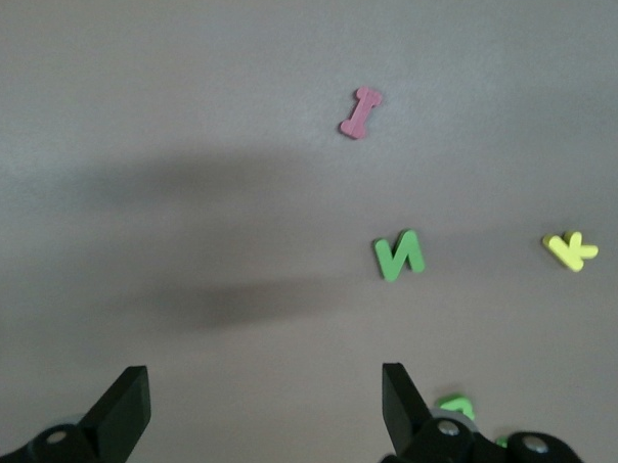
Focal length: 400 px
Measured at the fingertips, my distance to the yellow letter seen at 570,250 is nine inches.
